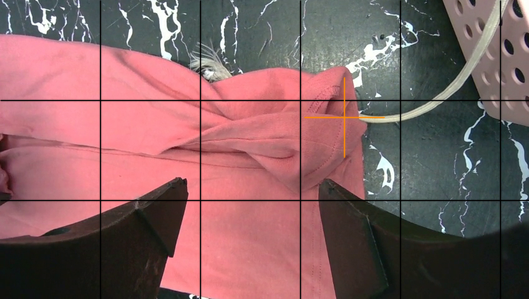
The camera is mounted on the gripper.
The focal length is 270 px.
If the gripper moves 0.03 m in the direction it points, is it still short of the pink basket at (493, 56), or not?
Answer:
Yes.
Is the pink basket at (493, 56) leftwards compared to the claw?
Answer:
No.
